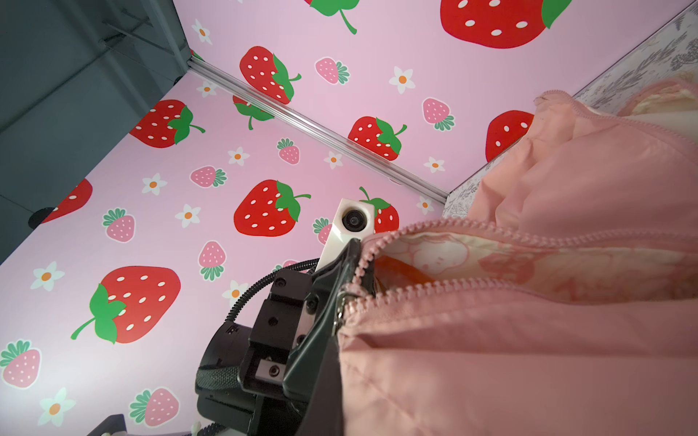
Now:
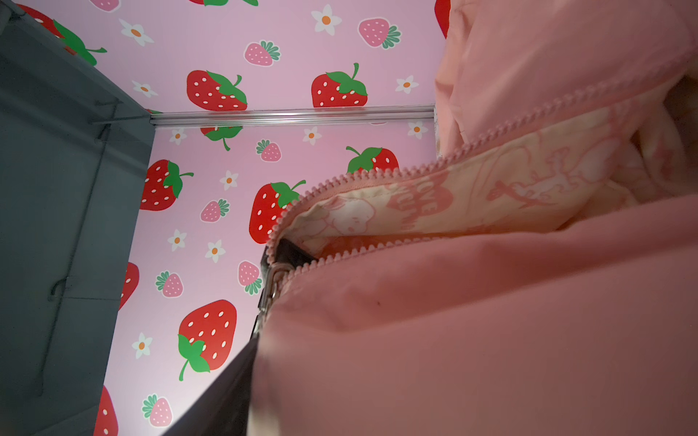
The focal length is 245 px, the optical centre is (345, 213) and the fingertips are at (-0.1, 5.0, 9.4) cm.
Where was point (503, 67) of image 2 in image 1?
[575, 202]
